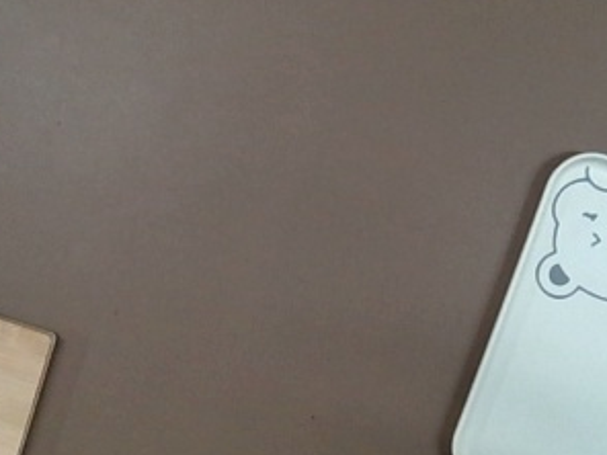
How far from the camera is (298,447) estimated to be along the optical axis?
1.972ft

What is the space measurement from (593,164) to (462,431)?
0.223 metres

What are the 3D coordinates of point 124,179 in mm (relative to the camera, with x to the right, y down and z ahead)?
(-134, -36, 590)

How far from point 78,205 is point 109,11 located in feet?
0.481

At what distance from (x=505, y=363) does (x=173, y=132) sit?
0.304 metres

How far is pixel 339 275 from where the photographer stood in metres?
0.600

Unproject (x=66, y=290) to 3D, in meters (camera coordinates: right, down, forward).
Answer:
(-0.178, 0.047, 0.589)

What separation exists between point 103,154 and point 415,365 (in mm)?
283

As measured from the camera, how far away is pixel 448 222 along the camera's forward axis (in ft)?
1.979

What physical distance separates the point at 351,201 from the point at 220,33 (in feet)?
0.521

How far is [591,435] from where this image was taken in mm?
608

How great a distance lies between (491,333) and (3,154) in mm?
390

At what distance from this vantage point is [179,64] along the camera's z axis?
23.24 inches

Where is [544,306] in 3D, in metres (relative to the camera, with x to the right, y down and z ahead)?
(0.181, 0.060, 0.605)

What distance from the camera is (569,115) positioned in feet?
1.989

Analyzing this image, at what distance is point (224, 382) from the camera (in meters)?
0.597

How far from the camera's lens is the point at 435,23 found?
59.9 cm

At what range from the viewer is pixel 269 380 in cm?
59.9
